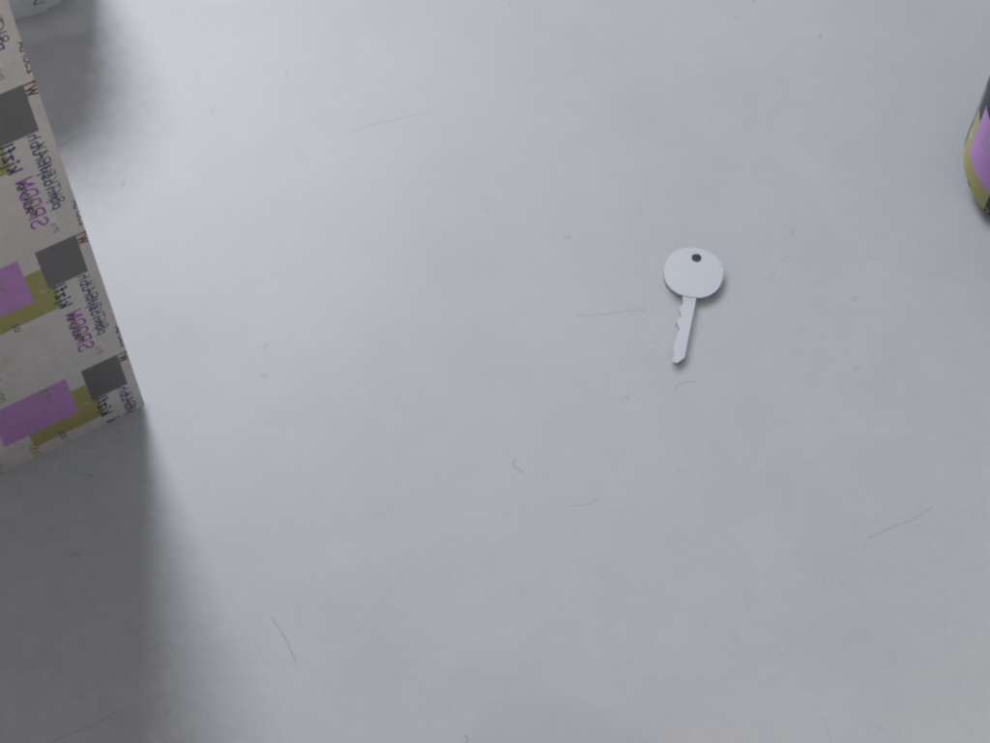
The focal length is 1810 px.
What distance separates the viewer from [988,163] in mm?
715

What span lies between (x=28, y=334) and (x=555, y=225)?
223 mm

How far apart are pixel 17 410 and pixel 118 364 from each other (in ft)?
0.129

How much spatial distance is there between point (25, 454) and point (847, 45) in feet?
1.263

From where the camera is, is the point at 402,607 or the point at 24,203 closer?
the point at 24,203

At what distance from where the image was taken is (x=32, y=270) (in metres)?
0.591

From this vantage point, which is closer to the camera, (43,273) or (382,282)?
(43,273)

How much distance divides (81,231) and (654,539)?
9.21 inches

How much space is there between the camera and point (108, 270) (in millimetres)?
723

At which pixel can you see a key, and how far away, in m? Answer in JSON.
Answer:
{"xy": [690, 287], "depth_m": 0.717}

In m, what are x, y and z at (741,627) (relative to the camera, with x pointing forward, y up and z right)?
(0.649, -0.092, 0.088)

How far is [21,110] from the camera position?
530mm

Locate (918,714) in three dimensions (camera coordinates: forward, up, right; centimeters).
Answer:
(63.3, -12.0, 14.8)

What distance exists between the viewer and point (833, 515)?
0.671 meters

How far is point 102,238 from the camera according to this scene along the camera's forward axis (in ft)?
2.398

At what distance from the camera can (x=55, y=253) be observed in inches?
23.25

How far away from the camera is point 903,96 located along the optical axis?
0.769m

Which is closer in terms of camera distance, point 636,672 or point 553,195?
point 636,672
